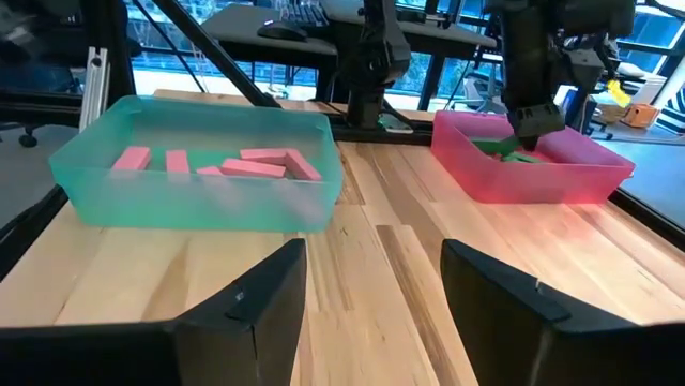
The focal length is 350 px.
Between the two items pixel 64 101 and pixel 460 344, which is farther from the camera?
pixel 64 101

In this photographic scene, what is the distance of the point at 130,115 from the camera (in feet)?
1.40

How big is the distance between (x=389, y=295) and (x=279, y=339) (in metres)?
0.25

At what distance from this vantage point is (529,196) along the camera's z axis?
48.5 centimetres

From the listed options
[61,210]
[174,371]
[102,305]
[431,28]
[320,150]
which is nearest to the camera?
[174,371]

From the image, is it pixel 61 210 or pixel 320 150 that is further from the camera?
pixel 320 150

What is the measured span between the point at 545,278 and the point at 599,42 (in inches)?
11.41

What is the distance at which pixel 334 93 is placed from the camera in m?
0.90

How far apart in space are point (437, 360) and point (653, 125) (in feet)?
17.90

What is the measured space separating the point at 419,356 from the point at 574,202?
1.288 ft

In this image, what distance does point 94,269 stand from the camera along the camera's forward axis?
0.28 meters

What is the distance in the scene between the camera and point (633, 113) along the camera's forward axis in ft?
13.46

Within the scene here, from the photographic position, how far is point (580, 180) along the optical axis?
0.49 metres

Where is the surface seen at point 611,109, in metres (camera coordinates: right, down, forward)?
(2.981, -0.950, 3.928)

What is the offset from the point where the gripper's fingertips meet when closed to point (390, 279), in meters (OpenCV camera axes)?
(0.027, 0.062, 0.217)

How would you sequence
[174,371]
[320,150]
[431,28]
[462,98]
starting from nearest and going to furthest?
[174,371] < [320,150] < [431,28] < [462,98]

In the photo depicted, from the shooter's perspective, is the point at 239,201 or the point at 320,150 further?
the point at 320,150

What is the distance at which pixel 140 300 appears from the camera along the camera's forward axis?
0.869 ft

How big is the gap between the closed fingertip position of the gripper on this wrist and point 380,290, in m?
0.22

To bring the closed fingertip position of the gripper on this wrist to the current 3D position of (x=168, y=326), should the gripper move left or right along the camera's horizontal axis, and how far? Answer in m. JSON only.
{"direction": "left", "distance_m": 0.030}

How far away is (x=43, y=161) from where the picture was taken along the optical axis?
183.7 cm

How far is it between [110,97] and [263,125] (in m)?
0.21

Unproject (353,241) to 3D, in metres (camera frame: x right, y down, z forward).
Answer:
(0.004, 0.050, 0.365)

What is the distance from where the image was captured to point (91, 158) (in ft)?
1.11

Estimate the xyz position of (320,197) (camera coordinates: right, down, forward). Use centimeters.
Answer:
(-2.8, 0.4, 33.1)

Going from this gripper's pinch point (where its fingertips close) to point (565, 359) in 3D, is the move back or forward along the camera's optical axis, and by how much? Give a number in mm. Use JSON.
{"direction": "back", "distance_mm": 53}

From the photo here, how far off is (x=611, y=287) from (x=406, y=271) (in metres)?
0.23
